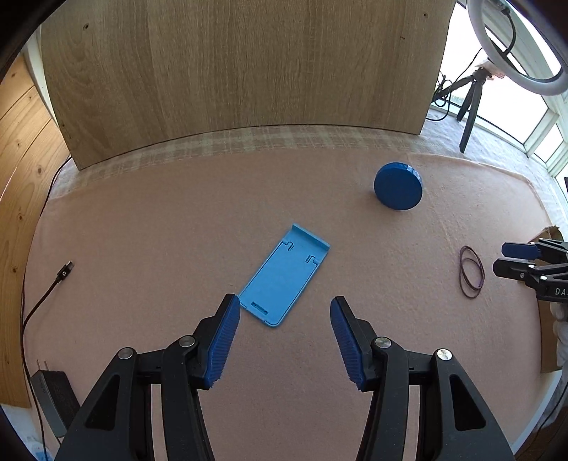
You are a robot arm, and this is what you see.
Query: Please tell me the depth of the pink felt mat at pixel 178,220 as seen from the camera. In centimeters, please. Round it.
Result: 18cm or so.
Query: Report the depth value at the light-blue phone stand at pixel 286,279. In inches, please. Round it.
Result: 6in, roughly.
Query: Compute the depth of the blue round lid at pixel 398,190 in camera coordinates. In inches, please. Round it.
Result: I'd say 7in.
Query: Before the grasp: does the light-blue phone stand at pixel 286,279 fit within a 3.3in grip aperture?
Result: yes
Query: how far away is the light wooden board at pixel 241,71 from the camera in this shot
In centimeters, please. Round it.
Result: About 18cm.
